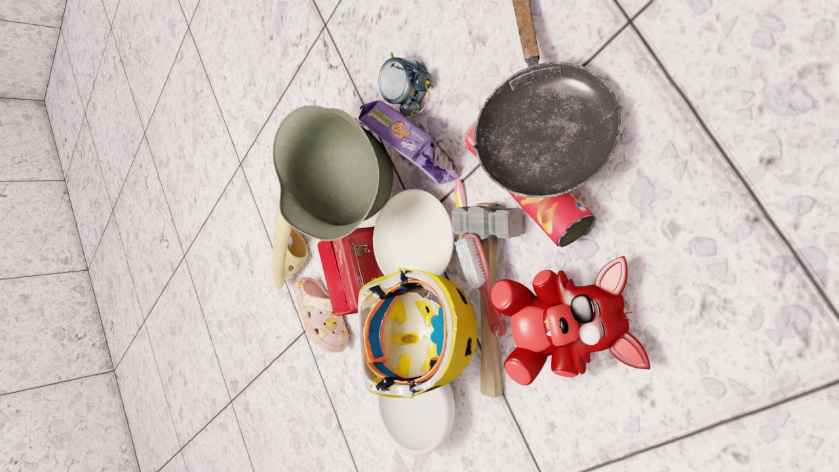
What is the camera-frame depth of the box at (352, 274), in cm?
117.7
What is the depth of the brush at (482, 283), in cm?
95.1
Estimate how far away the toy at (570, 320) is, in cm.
84.9
